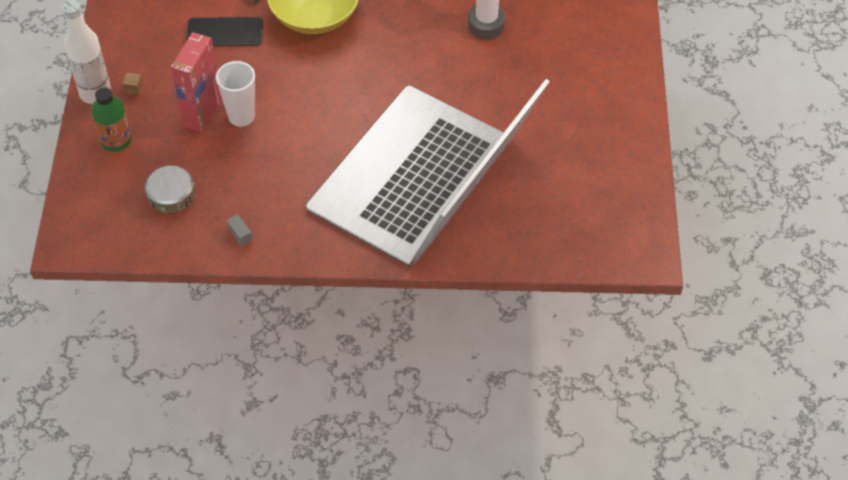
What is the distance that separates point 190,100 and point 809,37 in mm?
1736

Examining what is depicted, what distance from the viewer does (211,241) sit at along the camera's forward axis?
8.306ft

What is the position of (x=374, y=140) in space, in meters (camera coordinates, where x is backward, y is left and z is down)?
(-2.644, 0.090, -0.182)

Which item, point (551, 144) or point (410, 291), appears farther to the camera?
point (410, 291)

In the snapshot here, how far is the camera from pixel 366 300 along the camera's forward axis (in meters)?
3.177

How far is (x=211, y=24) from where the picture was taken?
280.6 cm

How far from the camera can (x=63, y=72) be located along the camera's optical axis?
3539 millimetres

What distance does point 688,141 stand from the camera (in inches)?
135.02

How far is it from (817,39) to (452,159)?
1.406 metres

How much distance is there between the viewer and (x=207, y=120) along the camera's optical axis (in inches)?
105.40

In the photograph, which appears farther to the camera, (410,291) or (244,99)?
(410,291)

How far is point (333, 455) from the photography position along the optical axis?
2.967 m

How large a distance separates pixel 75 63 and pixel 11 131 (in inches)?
35.29

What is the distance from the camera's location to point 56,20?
363.4 centimetres

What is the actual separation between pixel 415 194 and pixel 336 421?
2.144 feet

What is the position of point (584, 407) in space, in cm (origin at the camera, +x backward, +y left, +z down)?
(-303.2, -33.6, 35.1)

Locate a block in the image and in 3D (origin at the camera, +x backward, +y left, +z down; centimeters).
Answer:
(239, 230), at (-251.4, 32.0, -1.6)
